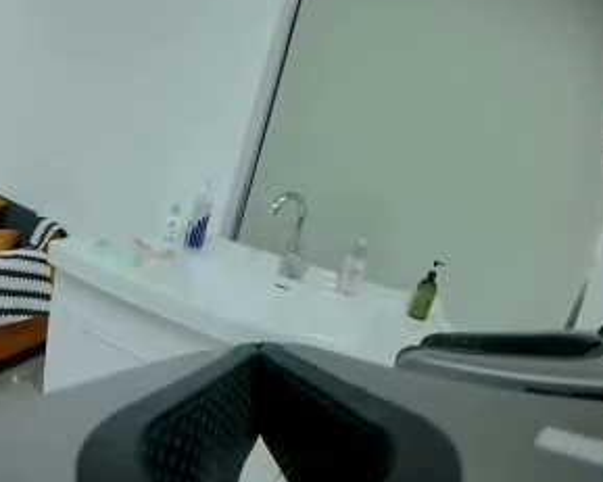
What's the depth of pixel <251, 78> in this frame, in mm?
998 mm
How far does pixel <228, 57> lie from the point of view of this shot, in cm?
99.4 cm
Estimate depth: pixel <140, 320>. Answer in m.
0.600 m
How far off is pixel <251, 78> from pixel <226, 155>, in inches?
11.5 in
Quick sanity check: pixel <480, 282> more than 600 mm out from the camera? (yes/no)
Yes
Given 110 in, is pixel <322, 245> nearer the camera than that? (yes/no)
Yes
